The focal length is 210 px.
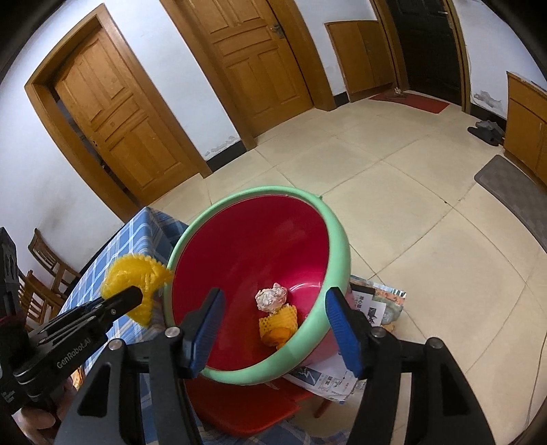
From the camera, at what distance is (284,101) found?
1.738 meters

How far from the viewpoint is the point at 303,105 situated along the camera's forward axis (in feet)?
5.996

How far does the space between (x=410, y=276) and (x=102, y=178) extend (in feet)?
7.532

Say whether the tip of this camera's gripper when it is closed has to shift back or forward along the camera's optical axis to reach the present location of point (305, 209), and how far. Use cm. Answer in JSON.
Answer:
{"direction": "forward", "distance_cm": 12.2}

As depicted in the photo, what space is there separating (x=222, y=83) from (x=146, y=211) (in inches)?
60.31

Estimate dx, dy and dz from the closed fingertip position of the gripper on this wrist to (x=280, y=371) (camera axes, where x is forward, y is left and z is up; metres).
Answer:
(0.008, -0.004, -0.066)

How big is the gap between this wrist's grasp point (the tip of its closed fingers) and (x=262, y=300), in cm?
28.2

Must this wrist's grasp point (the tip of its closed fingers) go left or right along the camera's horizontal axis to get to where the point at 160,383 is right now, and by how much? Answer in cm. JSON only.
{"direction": "left", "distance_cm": 3.8}

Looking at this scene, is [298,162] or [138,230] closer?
[138,230]

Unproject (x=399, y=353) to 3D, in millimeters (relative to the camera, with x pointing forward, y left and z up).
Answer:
(61, -48, -44)

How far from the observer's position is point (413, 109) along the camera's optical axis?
4.111 feet

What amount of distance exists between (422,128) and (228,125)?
4.918 feet

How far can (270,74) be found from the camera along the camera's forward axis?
59.50 inches

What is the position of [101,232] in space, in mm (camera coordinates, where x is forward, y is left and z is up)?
(1569, 1723, 59)

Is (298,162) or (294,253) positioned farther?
(298,162)

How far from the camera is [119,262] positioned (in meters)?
0.157

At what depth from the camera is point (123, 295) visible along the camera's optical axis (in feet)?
0.463

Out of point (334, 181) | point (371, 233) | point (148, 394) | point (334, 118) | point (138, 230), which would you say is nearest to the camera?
point (148, 394)

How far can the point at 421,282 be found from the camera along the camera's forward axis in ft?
1.887

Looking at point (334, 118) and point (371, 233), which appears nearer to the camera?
point (371, 233)

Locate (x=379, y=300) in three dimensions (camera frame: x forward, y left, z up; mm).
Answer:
(357, -204, -121)

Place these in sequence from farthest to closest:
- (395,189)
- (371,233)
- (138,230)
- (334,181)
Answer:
(334,181) → (395,189) → (371,233) → (138,230)

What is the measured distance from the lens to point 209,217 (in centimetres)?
30.2

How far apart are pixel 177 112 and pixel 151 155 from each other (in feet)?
1.866

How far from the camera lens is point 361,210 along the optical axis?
867mm

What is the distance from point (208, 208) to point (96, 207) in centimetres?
191.6

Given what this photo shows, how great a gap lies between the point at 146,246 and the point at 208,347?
273 millimetres
